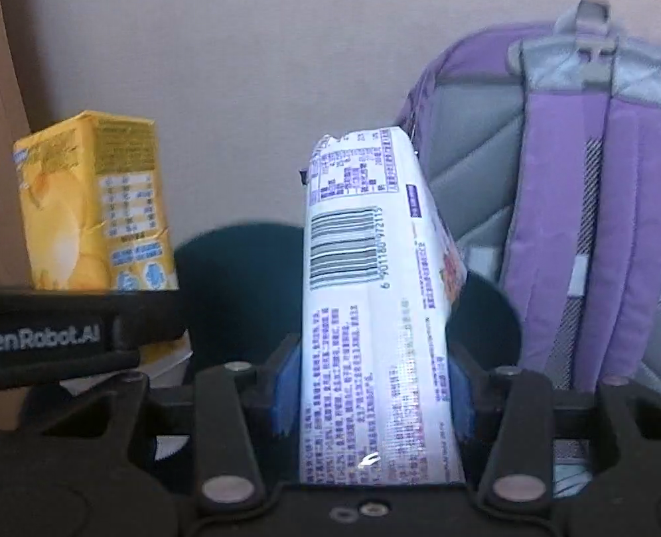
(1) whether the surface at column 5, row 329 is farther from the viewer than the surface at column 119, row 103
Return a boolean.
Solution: false
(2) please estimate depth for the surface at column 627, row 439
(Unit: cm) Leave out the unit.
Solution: 6.3
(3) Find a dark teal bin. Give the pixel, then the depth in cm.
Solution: column 227, row 285, 34.8 cm
